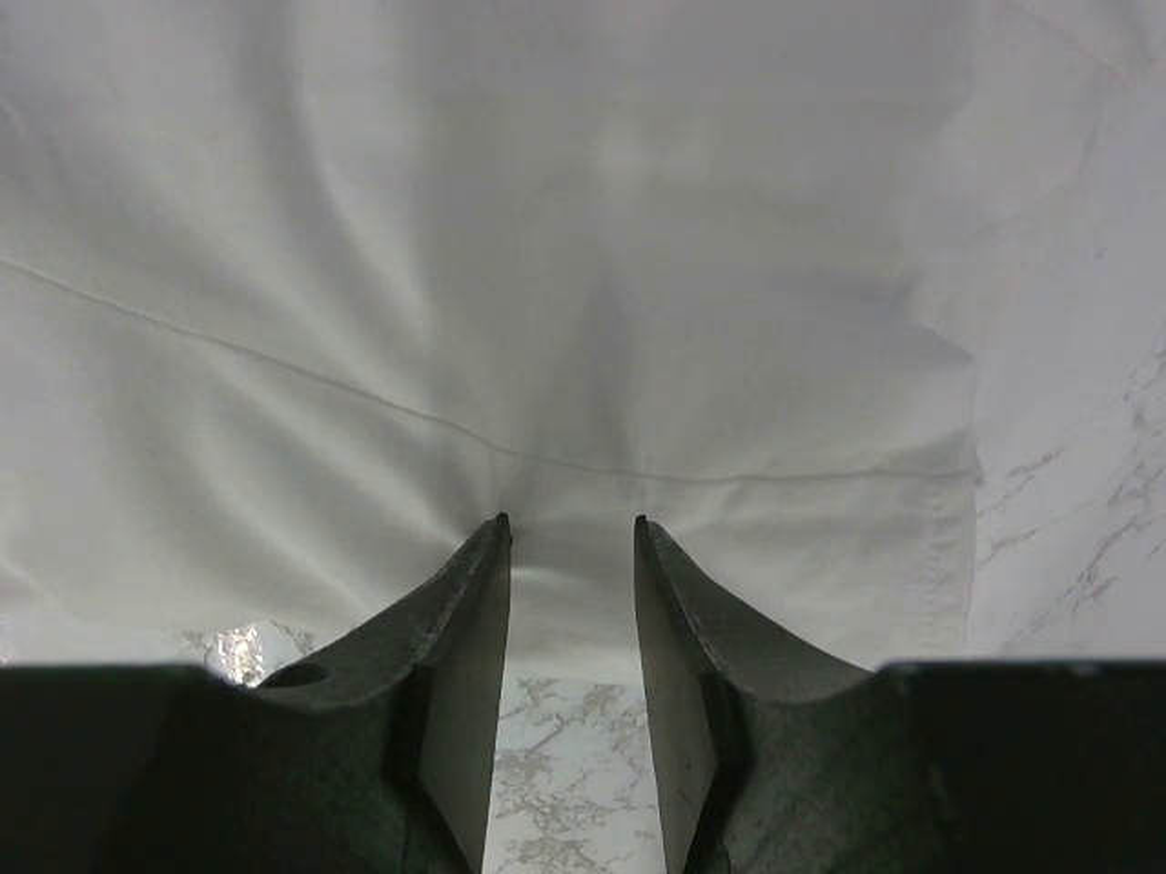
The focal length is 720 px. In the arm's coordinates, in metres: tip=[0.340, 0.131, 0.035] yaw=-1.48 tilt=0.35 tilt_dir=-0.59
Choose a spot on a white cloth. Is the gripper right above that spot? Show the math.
White cloth: pixel (367, 277)
Spot straight below the gripper: (549, 474)
Error right in the image ≈ -0.032 m
Error up in the image ≈ 0.052 m
Image right, in the arm's axes = (cos(yaw), sin(yaw)) = (cos(-1.48), sin(-1.48)) = (0.091, -0.996)
Image up, in the arm's axes = (-sin(yaw), cos(yaw)) = (0.996, 0.091)
Move = error right × image right + error up × image up = -0.032 × (0.091, -0.996) + 0.052 × (0.996, 0.091) = (0.049, 0.037) m
New position = tip + move = (0.340, 0.131) + (0.049, 0.037) = (0.389, 0.168) m
Length of the move = √(0.049² + 0.037²) = 0.061 m
Lined up (within 0.02 m)? 0.061 ≥ 0.02, so no
